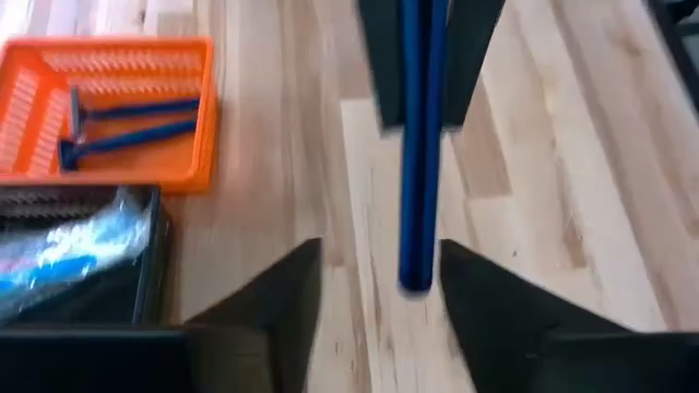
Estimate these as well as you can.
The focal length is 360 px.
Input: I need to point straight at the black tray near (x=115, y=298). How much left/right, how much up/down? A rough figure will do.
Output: 16 cm left and 8 cm down
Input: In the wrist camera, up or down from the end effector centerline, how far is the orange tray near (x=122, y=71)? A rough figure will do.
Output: 6 cm up
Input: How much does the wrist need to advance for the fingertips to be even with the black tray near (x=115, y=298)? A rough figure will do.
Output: approx. 9 cm
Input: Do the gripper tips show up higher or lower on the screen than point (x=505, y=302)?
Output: higher
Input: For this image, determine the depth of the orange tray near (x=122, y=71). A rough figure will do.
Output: approx. 28 cm
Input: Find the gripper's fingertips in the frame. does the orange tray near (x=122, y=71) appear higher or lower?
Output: higher
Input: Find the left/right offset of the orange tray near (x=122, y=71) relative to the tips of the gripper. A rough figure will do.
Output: 20 cm left
